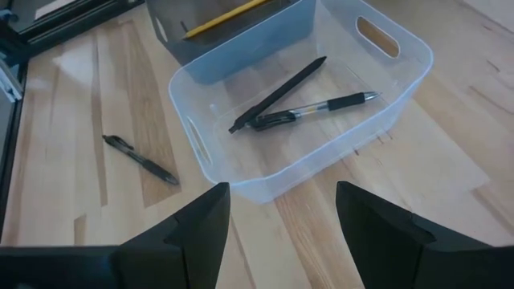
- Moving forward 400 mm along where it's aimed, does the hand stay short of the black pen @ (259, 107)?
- nope
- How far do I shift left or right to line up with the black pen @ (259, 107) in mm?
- 9 mm left
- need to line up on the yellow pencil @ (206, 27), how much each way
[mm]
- 92 mm left / 87 mm up
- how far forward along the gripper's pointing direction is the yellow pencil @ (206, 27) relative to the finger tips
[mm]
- 346 mm
